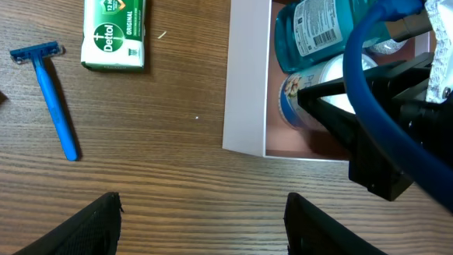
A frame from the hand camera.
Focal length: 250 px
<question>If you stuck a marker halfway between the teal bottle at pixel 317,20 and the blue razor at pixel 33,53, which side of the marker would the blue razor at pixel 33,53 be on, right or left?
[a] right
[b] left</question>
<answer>b</answer>
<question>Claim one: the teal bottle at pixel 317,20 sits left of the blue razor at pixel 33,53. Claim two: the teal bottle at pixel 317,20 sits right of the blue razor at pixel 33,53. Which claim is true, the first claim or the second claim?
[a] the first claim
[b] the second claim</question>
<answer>b</answer>
